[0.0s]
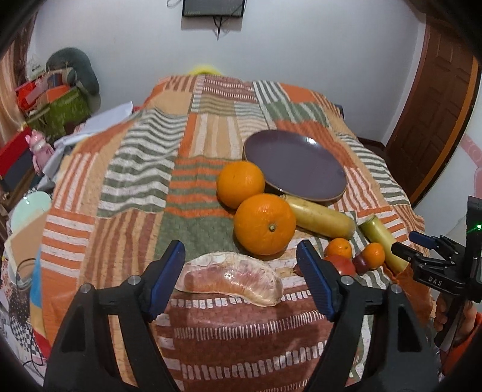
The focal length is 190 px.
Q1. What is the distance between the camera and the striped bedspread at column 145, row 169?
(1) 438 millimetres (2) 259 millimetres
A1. 2

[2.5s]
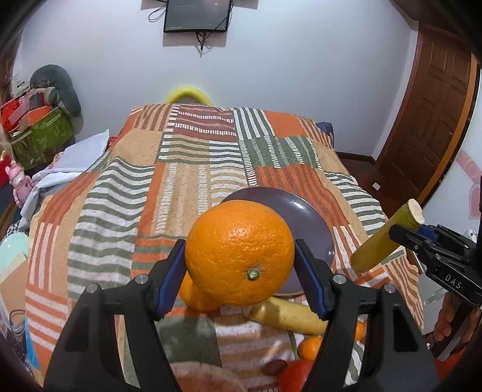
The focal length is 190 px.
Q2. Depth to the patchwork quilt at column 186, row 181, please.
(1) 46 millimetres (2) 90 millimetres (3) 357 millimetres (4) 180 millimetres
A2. 3

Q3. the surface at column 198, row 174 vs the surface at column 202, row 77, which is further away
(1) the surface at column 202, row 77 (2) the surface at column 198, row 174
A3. 1

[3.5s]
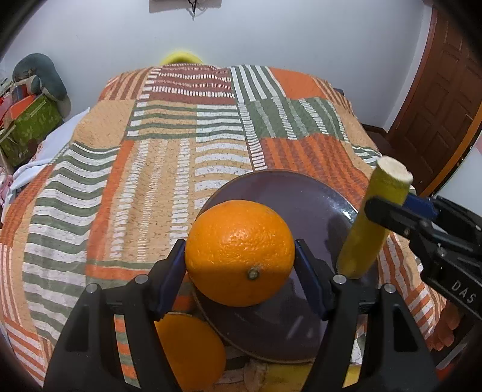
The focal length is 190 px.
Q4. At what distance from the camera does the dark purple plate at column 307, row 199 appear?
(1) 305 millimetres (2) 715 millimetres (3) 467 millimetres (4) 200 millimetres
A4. 4

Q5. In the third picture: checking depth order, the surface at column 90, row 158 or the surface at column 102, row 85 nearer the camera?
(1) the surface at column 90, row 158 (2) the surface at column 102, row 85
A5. 1

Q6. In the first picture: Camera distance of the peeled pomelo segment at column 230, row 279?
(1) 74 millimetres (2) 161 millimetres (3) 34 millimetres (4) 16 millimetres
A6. 2

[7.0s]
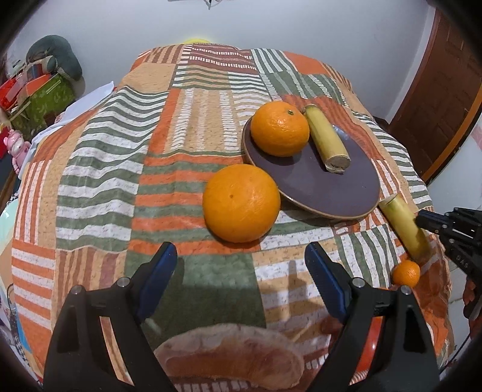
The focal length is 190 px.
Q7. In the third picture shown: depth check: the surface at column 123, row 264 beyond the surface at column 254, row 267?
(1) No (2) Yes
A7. 2

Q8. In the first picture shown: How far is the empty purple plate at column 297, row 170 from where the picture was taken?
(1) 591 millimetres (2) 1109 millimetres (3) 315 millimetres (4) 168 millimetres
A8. 3

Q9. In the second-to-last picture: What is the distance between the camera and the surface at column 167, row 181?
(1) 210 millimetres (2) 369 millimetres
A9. 1

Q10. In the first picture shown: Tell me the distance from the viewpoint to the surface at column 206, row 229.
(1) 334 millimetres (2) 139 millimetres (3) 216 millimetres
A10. 3

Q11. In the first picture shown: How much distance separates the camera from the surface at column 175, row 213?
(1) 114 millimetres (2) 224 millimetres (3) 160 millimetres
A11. 2

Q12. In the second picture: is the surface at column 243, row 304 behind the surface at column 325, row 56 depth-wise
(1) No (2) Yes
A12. 1

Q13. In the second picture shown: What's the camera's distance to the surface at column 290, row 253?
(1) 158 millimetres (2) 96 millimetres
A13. 2

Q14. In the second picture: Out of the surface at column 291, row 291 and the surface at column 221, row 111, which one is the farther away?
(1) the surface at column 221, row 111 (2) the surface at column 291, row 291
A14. 1

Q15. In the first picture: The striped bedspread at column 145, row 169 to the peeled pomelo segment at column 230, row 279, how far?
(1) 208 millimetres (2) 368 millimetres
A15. 1

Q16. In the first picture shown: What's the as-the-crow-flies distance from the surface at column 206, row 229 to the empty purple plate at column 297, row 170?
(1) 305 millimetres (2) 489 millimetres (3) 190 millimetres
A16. 3

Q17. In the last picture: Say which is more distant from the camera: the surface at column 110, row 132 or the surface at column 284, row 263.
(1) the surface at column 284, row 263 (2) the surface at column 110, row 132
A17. 2

